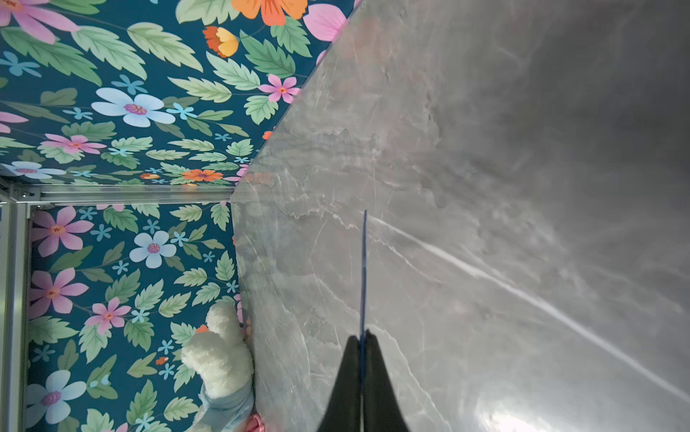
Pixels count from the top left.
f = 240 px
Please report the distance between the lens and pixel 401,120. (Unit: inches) Around 7.8 inches.
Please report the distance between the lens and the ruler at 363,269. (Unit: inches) Around 9.6 inches.
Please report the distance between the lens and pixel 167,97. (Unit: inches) Around 13.4 inches.
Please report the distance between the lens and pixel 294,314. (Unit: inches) Around 14.9 inches.
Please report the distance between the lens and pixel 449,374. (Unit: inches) Around 6.8 inches.
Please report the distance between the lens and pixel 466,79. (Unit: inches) Around 6.1 inches.
